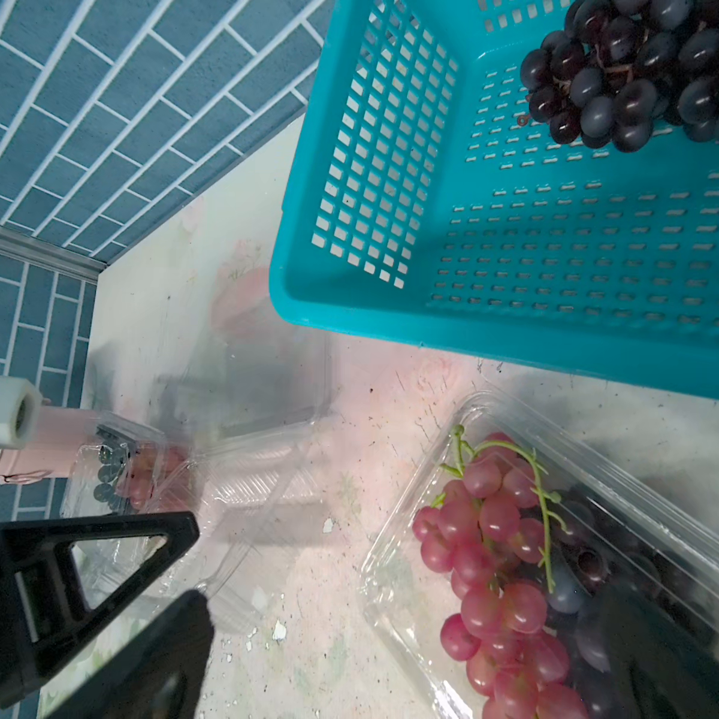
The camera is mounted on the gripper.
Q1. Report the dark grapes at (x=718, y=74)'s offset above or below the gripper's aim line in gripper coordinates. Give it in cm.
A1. up 11.8 cm

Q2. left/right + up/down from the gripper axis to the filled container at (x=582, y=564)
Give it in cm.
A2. right 7.7 cm; down 5.3 cm

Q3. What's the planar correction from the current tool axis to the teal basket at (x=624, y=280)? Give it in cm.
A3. right 13.0 cm; up 2.8 cm

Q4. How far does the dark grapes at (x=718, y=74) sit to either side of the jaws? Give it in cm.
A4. right 14.9 cm

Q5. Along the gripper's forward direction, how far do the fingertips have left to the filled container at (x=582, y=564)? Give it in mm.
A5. 53 mm

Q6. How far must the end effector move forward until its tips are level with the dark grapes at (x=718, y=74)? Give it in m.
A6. 0.163 m

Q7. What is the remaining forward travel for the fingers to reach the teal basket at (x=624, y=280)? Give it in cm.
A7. 16.4 cm

